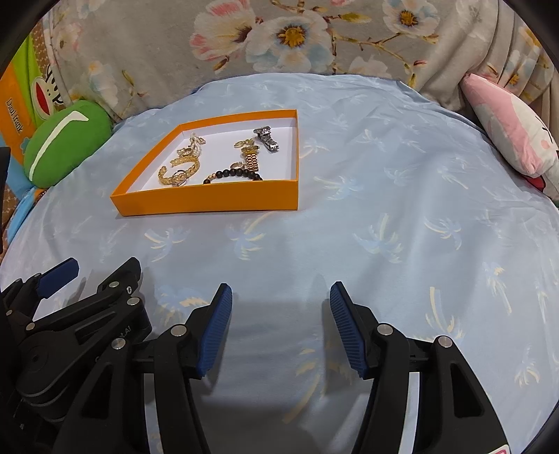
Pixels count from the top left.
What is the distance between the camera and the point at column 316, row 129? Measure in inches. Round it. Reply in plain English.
In camera coordinates, the point at column 316, row 129 has a depth of 12 in.

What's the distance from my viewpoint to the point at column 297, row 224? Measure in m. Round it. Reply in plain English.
The point at column 297, row 224 is at a depth of 0.18 m.

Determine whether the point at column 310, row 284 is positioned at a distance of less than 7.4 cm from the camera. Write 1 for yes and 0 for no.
0

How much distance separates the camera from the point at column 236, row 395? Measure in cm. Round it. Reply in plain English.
The distance between the lens and the point at column 236, row 395 is 9 cm.

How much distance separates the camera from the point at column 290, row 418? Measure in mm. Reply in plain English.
The distance between the lens and the point at column 290, row 418 is 83 mm.

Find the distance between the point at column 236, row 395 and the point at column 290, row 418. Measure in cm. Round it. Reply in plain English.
The distance from the point at column 236, row 395 to the point at column 290, row 418 is 3 cm.

